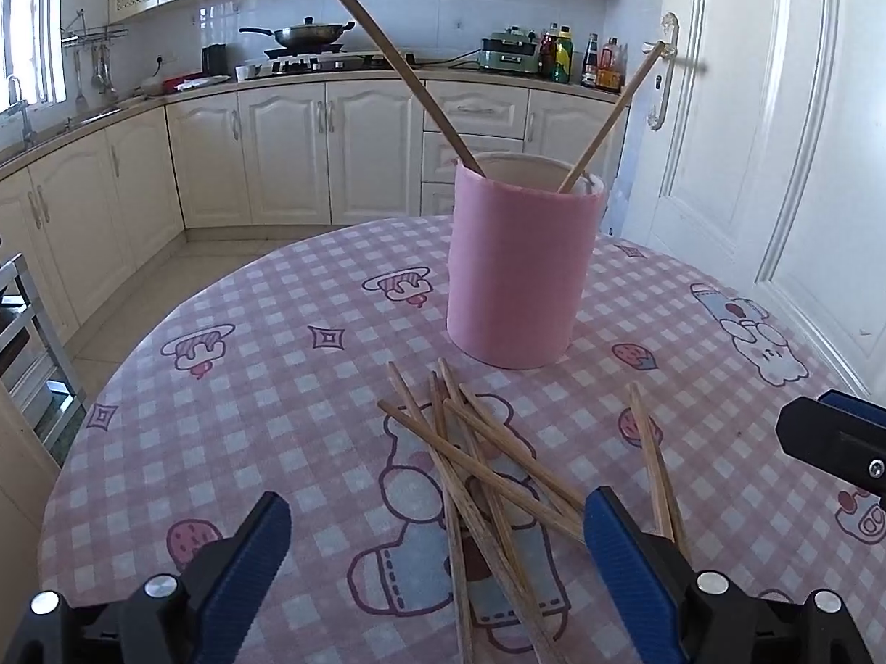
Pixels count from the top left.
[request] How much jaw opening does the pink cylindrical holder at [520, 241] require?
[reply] 7.5 centimetres
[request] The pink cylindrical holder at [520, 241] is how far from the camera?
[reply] 20.7 centimetres
